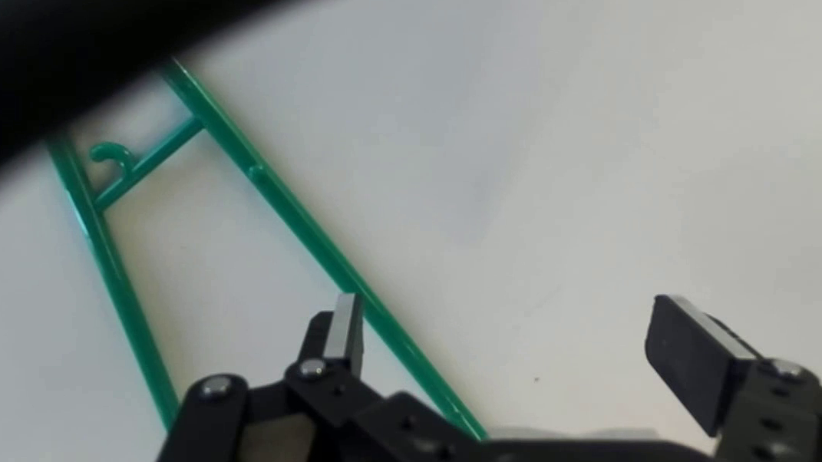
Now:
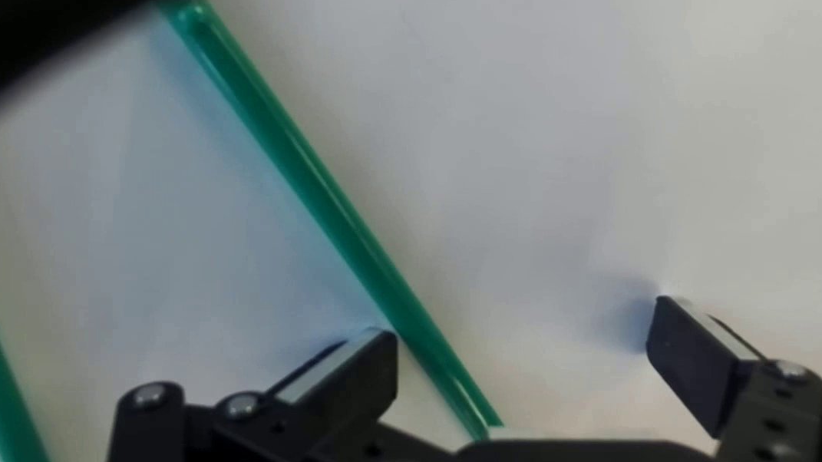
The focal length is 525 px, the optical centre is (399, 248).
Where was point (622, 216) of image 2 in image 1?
[754, 236]
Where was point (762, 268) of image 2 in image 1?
out of view
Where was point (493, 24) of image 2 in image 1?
[695, 92]
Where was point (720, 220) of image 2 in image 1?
out of view
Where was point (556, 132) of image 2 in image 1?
[721, 169]
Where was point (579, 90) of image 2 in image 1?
[743, 144]
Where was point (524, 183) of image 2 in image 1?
[691, 199]
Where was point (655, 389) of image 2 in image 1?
hidden
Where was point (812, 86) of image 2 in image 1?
out of view
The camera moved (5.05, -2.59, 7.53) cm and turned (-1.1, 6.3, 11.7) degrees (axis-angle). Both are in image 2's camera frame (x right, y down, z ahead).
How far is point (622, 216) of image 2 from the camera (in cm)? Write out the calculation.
Same point in image 1: (754, 236)
Lens distortion: small
Without the rotation = (754, 236) rotated by (1.1, -6.3, -11.7) degrees = (666, 165)
Parallax in y = 165 - 216 = -51 px
Pixels from centre = 165 - 248 = -83 px
Depth = (focal length * move down - pixels from centre * move ahead) / parallax = (525 * (-2.59) - (-83) * 7.53) / (-51) = (-1359.75 - (-624.99)) / (-51) = -734.76 / (-51) = 14.4 cm
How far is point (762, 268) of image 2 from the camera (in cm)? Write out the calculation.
Same point in image 1: out of view, so can't triangulate
Estimated depth ~ 16.0 cm
